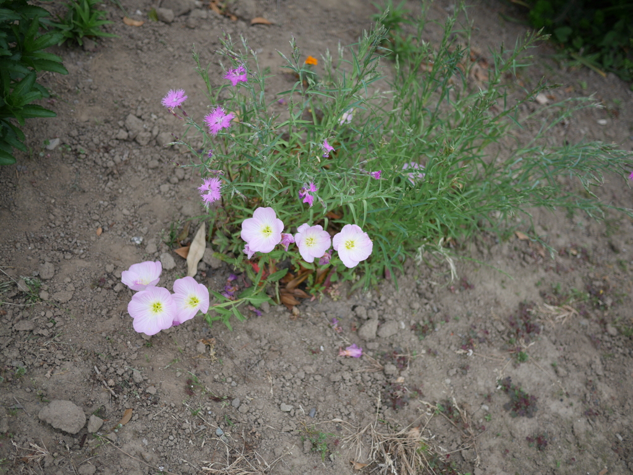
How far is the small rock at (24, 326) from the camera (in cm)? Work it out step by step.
Edge pixels: (14, 326), (35, 325)
Actual span: about 2.7 cm
Span in pixels = sqrt((35 - 14)^2 + (326 - 325)^2) = 21 px
Focal length: about 730 px
Depth = focal length * actual span / span in pixels = 730 * 2.7 / 21 = 93.9 cm
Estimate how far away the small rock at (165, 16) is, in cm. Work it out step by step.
Edge pixels: (157, 15), (174, 15)
Actual span: about 3.2 cm
Span in pixels = 174 - 157 = 17 px
Depth = focal length * actual span / span in pixels = 730 * 3.2 / 17 = 137.4 cm
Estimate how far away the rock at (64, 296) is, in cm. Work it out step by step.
Edge pixels: (52, 296), (72, 297)
Actual span: about 2.6 cm
Span in pixels = sqrt((72 - 52)^2 + (297 - 296)^2) = 20 px
Depth = focal length * actual span / span in pixels = 730 * 2.6 / 20 = 94.9 cm
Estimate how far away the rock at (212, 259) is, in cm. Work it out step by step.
Edge pixels: (206, 247), (221, 266)
Actual span: about 3.3 cm
Span in pixels = sqrt((221 - 206)^2 + (266 - 247)^2) = 24 px
Depth = focal length * actual span / span in pixels = 730 * 3.3 / 24 = 100.4 cm
